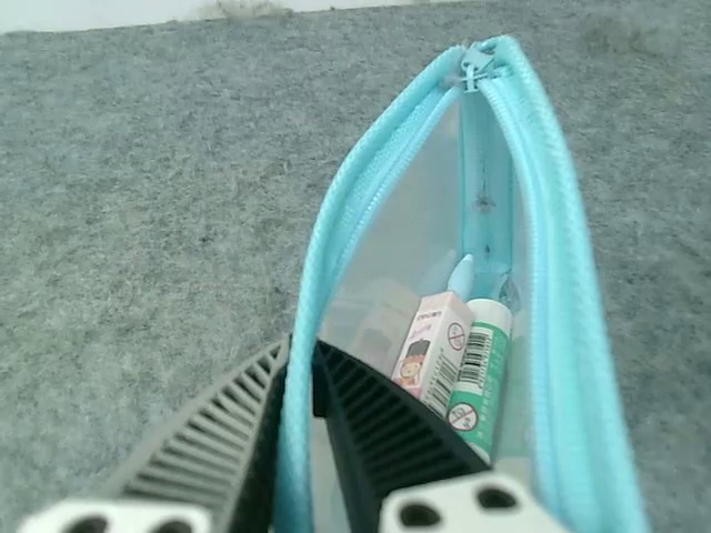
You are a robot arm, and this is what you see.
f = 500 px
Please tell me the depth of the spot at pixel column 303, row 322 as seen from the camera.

approx. 4.6 inches

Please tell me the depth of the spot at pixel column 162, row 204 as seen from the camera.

approx. 11.7 inches

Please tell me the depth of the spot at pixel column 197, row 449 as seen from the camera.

approx. 3.5 inches

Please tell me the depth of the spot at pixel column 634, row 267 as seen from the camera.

approx. 10.2 inches

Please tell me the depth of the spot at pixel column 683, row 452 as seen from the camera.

approx. 7.9 inches

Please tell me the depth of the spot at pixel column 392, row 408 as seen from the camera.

approx. 3.9 inches

